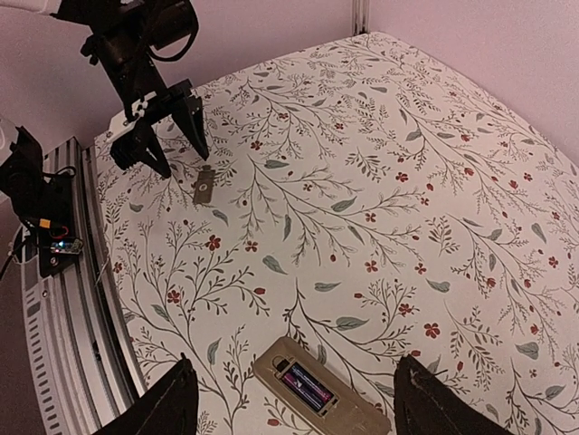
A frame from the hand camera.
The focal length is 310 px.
How far off is pixel x=362, y=304 from whoever took this picture (centimetres)?
Answer: Approx. 29.3 cm
What's the distance to pixel x=465, y=141 from the camera position (centimetres)?
Answer: Approx. 41.3 cm
am i right that pixel x=175, y=243 is further from camera than pixel x=112, y=332
(yes/no)
Answer: Yes
How far from the camera would you say pixel x=474, y=246 is (centimetres)?
Answer: Approx. 31.6 cm
Please compute the straight-line distance between pixel x=164, y=114 and pixel x=112, y=332. I need it in centimetres.
Answer: Approx. 25.1 cm
Less than 100 cm between the lens and pixel x=88, y=92? (yes/no)
Answer: Yes
